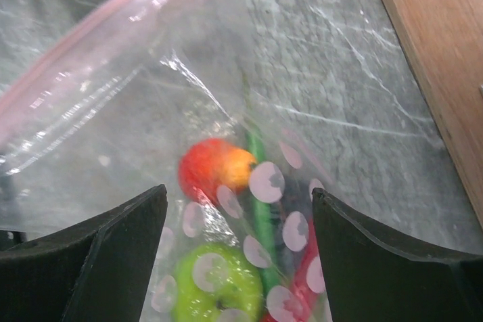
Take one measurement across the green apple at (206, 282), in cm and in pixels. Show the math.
Real size ≈ 6.0 cm
Edge pixels: (176, 282), (260, 282)
Size in the image = 260 − 176 = 84 px
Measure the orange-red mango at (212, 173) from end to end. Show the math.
Real size ≈ 5.3 cm
Edge pixels: (198, 202), (229, 142)
Size in the image = √((229 − 198)² + (202 − 142)²) = 68 px
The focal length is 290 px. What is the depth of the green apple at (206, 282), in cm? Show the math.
Depth = focal length × real size / size in the image = 290 × 6.0 / 84 = 20.7 cm
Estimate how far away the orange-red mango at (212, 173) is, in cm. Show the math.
Depth = focal length × real size / size in the image = 290 × 5.3 / 68 = 22.6 cm
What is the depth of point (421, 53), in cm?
32.4
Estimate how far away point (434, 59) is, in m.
0.327
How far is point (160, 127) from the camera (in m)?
0.271
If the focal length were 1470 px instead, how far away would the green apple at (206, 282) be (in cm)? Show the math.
Depth = focal length × real size / size in the image = 1470 × 6.0 / 84 = 105.0 cm
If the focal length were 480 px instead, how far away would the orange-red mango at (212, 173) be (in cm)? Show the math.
Depth = focal length × real size / size in the image = 480 × 5.3 / 68 = 37.4 cm
